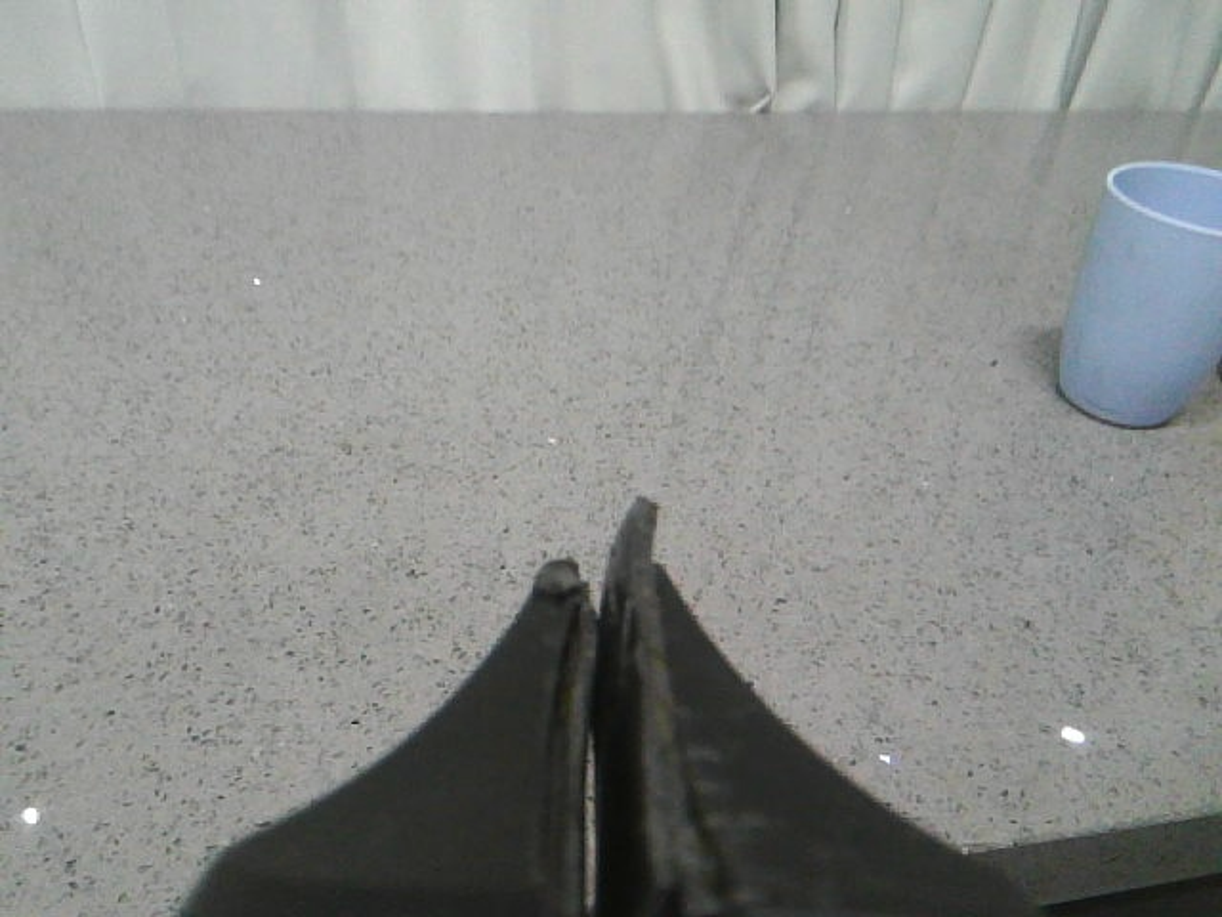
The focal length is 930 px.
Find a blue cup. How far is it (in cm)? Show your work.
Position in the image: (1142, 325)
Opposite edges: (1140, 163), (1140, 426)
Apparent size = 426 - 163 = 263 px
True size ≈ 12.3 cm
Distance = focal length · true size / apparent size = 930 · 12.3 / 263 = 43.5 cm
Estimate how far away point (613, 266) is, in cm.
56.6
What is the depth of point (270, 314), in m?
0.497
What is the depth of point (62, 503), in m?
0.373
